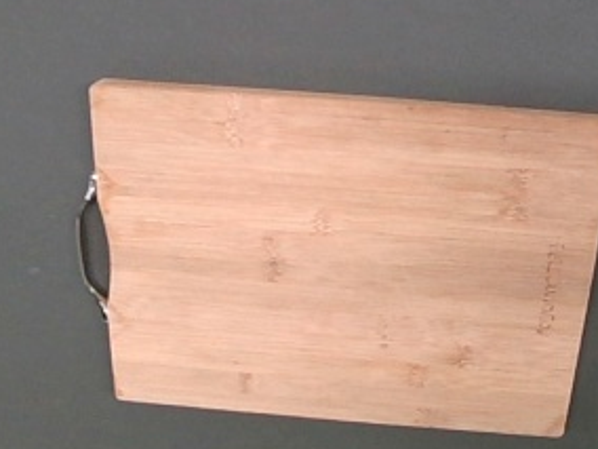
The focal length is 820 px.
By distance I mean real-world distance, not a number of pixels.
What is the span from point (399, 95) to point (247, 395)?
0.247 metres

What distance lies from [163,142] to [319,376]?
0.647 ft

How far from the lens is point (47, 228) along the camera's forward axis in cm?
58.5

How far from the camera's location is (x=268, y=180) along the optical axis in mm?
533

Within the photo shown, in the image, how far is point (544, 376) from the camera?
1.831 feet

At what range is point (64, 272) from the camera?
59.7 cm

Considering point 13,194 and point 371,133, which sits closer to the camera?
point 371,133

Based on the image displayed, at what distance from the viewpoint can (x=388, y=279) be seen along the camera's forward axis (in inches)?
21.53

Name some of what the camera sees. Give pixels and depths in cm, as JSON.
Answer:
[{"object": "cutting board", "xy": [346, 258], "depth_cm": 54.6}]

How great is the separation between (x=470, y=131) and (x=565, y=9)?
0.092 metres

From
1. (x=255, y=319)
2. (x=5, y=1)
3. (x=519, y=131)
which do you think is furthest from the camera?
(x=255, y=319)

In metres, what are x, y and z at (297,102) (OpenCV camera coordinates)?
(0.000, -0.076, 0.510)

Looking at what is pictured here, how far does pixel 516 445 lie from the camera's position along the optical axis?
59.8 cm

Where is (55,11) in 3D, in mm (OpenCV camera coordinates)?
(-150, -133, 523)

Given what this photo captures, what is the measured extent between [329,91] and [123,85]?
0.130 meters

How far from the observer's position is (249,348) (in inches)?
23.12

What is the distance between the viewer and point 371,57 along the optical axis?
19.79 inches
